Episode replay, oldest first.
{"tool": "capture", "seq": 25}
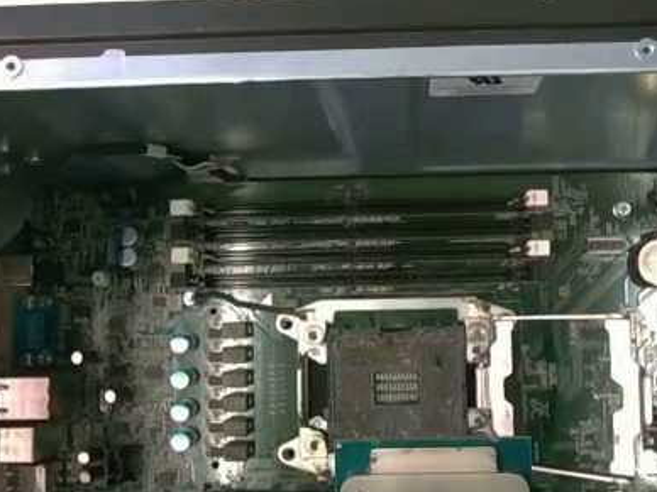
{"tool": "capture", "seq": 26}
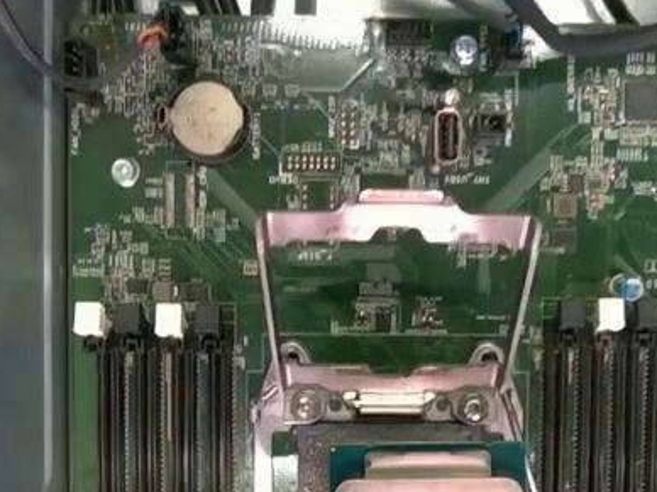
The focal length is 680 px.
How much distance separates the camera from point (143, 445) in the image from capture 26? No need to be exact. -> 19 cm
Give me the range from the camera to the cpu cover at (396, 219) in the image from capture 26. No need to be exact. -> 19 cm
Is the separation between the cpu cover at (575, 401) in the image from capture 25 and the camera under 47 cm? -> Yes
